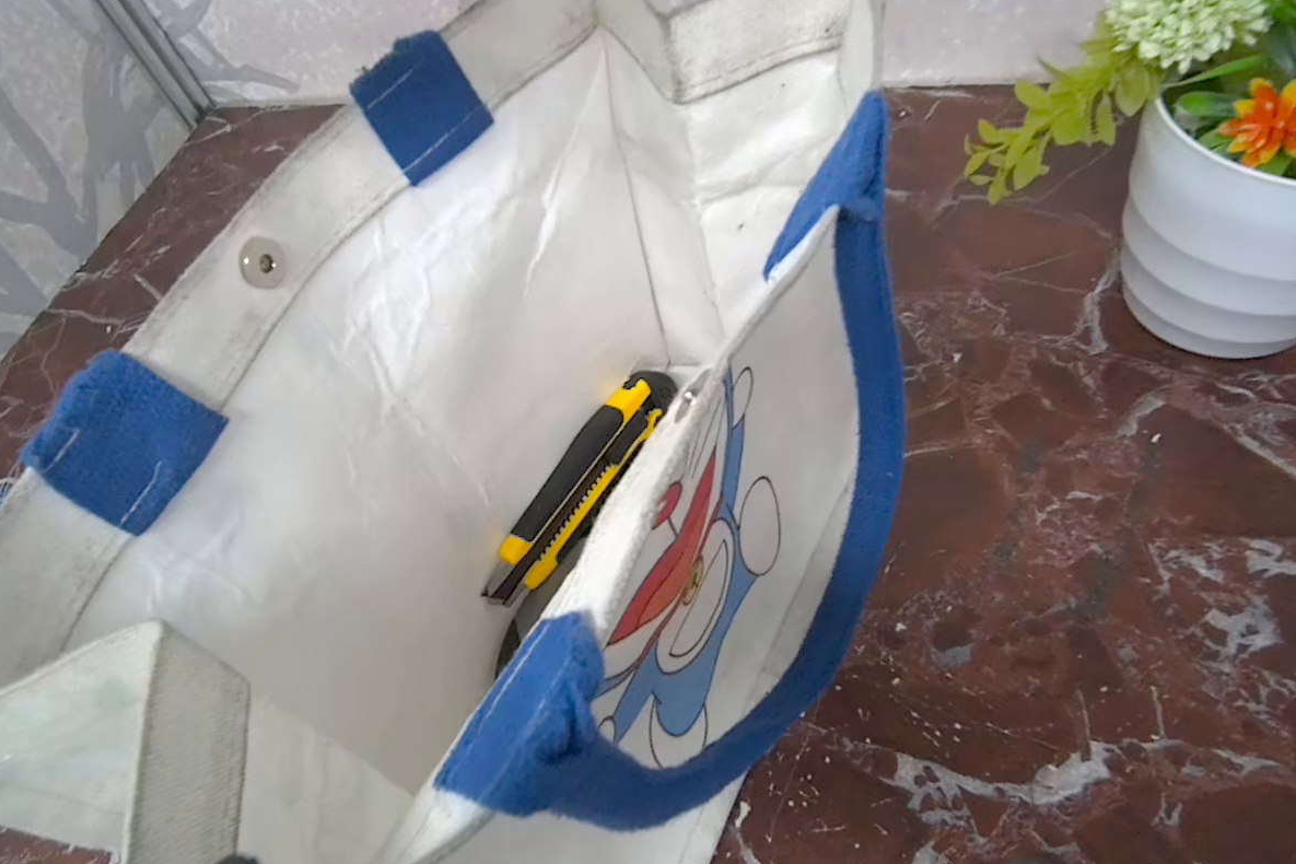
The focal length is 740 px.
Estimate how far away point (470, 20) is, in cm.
25.7
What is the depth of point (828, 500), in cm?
37.7
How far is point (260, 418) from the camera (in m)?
0.23
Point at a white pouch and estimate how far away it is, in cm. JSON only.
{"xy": [186, 667], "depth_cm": 15.6}
